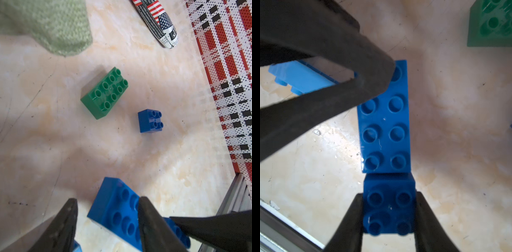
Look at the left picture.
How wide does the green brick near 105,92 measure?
about 3.0 centimetres
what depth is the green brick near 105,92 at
about 17.1 centimetres
